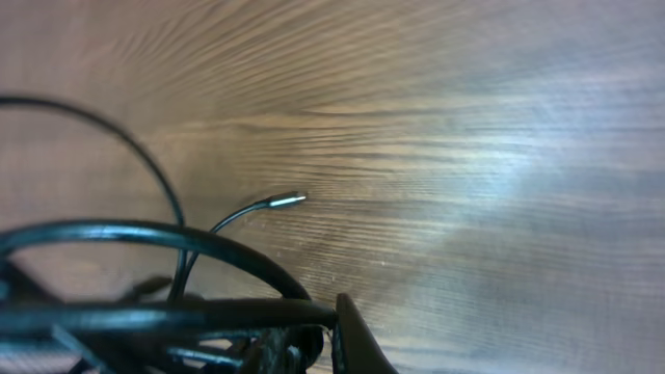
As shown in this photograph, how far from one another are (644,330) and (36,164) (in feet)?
2.354

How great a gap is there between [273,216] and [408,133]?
0.132 metres

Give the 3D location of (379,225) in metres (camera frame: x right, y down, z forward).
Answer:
(0.035, 0.029, 0.241)

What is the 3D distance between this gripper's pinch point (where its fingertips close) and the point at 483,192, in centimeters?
15.1

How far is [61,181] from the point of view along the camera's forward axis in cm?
47.9

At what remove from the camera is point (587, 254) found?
7.15 inches

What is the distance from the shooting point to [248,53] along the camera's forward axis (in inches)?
12.14

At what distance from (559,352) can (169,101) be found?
39.5 cm

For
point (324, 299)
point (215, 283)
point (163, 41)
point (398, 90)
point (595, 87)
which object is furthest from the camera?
point (163, 41)

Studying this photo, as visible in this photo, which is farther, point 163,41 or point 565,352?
point 163,41

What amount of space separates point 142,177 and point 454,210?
1.106 ft

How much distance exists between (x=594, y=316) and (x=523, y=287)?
0.035m

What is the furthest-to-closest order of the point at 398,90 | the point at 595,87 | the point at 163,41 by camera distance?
1. the point at 163,41
2. the point at 398,90
3. the point at 595,87

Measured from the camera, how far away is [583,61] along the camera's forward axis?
0.609 ft

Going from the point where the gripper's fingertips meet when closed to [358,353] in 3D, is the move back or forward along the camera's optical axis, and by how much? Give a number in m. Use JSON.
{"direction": "back", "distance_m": 0.033}

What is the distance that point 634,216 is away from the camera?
0.173 meters

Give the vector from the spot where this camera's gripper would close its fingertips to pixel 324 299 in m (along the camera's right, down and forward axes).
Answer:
(-0.004, 0.054, 0.167)

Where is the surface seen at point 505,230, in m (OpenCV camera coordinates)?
(0.105, 0.027, 0.202)

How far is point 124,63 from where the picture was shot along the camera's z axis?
0.410 m

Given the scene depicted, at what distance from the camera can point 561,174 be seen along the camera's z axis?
0.620ft

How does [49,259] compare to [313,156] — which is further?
[49,259]

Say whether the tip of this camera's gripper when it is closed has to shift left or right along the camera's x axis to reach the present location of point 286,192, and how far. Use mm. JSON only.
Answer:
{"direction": "left", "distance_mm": 36}

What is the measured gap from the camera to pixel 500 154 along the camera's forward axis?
0.671 feet

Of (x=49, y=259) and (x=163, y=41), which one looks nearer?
(x=163, y=41)

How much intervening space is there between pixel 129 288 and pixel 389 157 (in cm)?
34.1

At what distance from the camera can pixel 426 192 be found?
22.6cm

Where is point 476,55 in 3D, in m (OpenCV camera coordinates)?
(0.093, -0.082, 0.213)
